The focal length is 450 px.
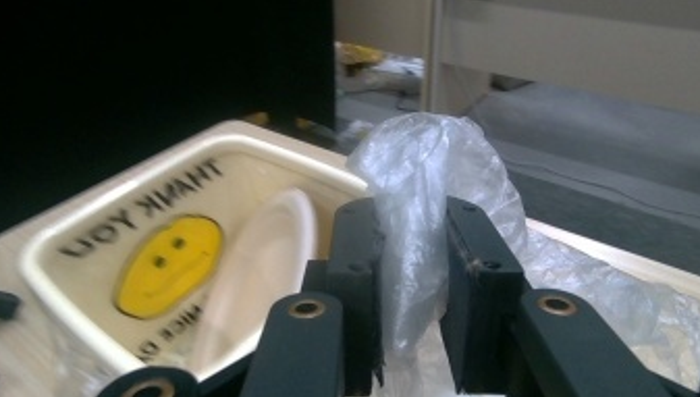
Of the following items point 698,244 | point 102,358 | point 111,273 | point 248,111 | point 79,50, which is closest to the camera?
point 102,358

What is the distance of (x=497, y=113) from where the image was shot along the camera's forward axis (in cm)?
206.9

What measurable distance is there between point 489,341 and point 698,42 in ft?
5.083

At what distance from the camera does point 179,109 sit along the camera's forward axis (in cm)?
145.1

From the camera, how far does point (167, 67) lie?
4.471 ft

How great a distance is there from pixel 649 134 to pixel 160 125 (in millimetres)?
1904

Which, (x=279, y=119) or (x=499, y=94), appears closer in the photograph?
(x=279, y=119)

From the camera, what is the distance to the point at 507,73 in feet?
5.181

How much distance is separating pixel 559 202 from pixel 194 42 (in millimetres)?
1298

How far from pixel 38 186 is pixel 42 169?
0.047 m

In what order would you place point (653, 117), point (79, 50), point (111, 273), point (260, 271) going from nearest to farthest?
point (111, 273) < point (260, 271) < point (79, 50) < point (653, 117)

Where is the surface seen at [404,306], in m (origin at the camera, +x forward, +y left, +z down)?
(0.085, -0.010, 0.021)

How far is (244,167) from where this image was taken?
33.4 cm

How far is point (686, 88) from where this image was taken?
4.226 feet

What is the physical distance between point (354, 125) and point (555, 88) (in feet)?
3.555

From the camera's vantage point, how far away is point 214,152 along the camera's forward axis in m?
0.323

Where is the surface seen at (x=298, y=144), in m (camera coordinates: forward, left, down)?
(0.626, 0.071, -0.074)

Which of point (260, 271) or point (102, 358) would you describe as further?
point (260, 271)

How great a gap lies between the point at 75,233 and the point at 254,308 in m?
0.124

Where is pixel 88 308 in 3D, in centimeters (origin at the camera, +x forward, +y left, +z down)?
(28.4, 16.3, 6.9)

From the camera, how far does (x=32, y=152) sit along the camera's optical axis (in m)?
1.164

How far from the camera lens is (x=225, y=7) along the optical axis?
1440 mm

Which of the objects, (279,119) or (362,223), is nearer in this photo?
(362,223)
